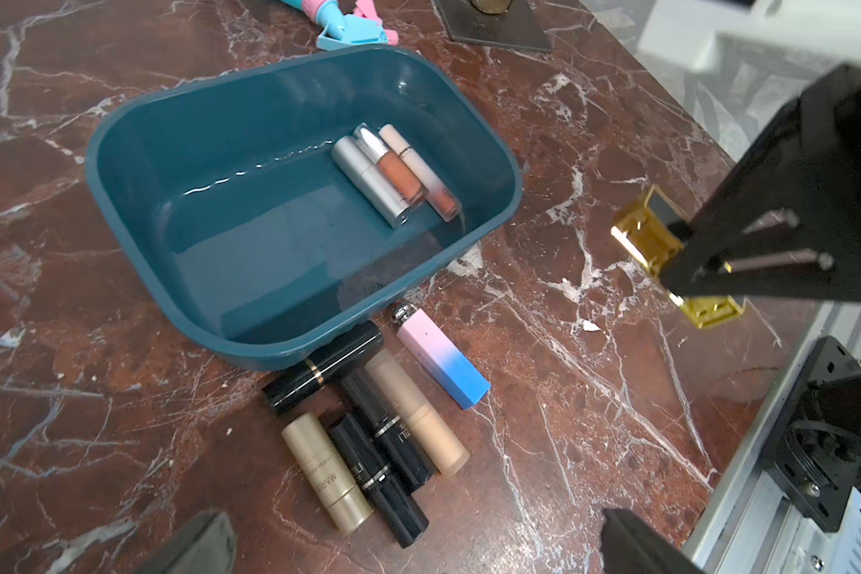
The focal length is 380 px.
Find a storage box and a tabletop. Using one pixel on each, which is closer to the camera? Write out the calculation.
Storage box: at (224, 240), depth ≈ 26.2 cm
Tabletop: at (18, 270), depth ≈ 22.2 cm
Compare the depths: 22.2 < 26.2
Closer: tabletop
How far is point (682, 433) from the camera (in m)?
0.313
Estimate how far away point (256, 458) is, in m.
0.220
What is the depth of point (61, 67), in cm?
28.2
